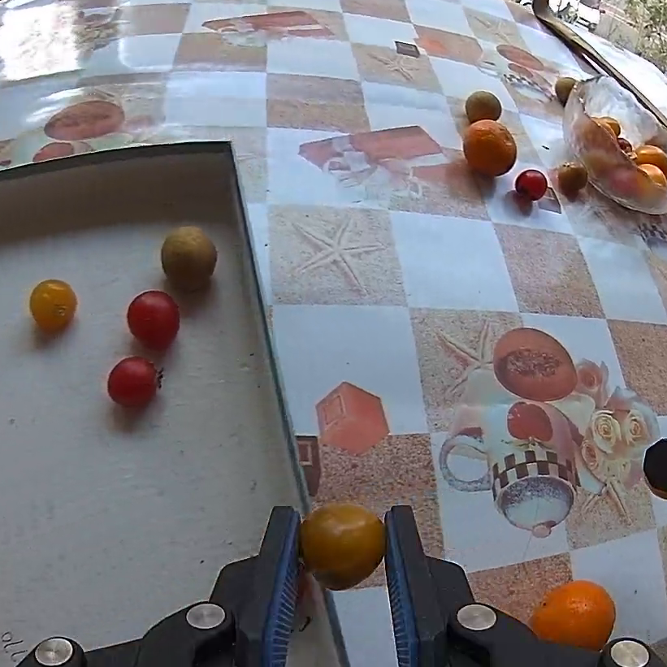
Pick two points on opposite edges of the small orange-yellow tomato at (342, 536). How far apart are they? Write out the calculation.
Physical size ≈ 2.1 cm
Opposite edges: (342, 503), (342, 590)
Size in pixels = 590 − 503 = 87 px
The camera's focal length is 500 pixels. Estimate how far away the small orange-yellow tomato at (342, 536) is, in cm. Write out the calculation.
Distance = focal length × physical size ÷ size in pixels = 500 × 2.1 ÷ 87 = 12.1 cm
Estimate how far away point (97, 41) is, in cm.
27.8
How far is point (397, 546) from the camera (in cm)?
10.3
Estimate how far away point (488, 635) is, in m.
0.07
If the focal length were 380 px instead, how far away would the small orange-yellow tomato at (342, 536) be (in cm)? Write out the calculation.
Distance = focal length × physical size ÷ size in pixels = 380 × 2.1 ÷ 87 = 9.2 cm
